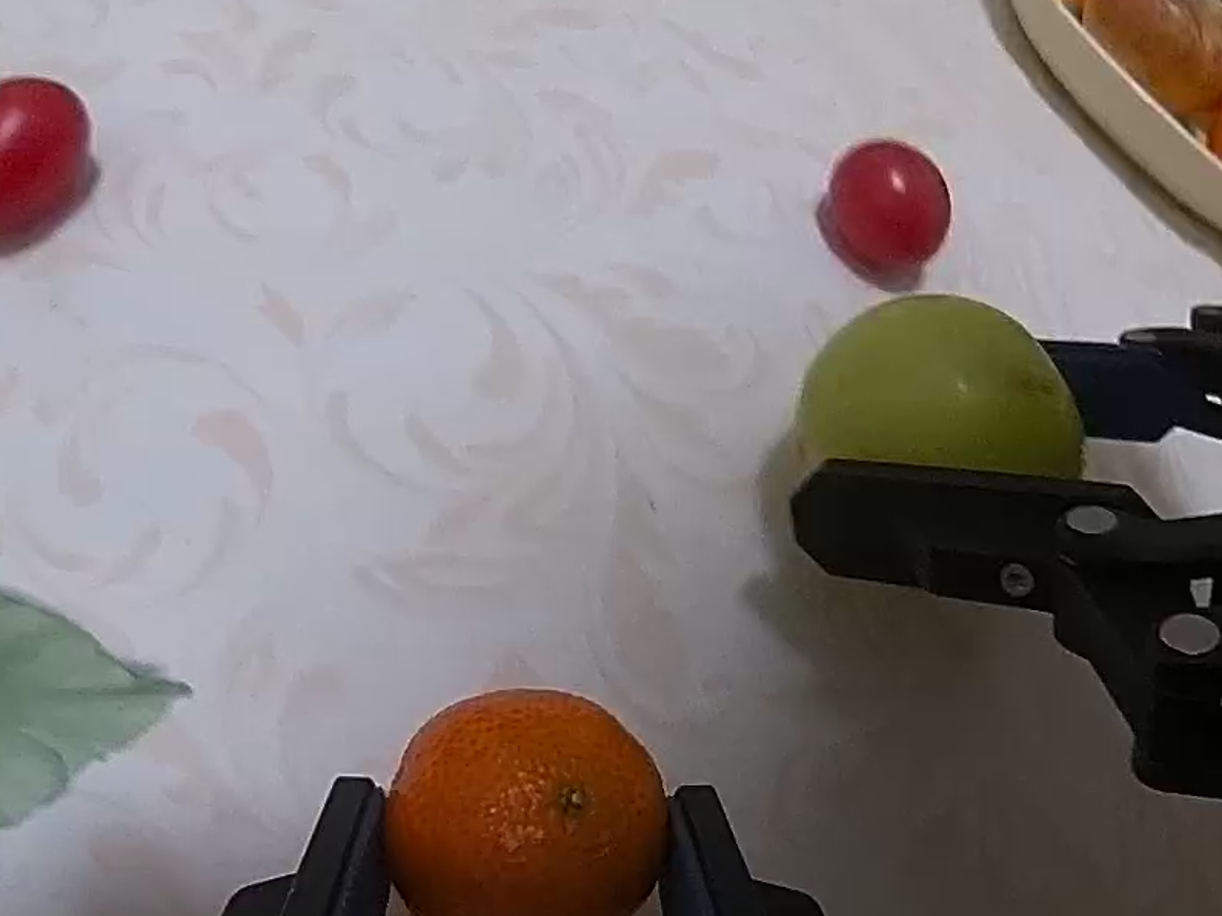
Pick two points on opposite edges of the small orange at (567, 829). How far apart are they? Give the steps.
Actual size ≈ 3.3 cm
Edge pixels: (386, 829), (666, 829)
Size in the image = 666 - 386 = 280 px
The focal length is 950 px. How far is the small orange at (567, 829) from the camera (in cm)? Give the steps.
Distance = focal length × actual size / size in the image = 950 × 3.3 / 280 = 11.2 cm
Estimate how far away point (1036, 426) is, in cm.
13.1
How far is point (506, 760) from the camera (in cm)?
10.7
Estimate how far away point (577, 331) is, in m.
0.185
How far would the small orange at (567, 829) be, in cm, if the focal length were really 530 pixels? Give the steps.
Distance = focal length × actual size / size in the image = 530 × 3.3 / 280 = 6.2 cm
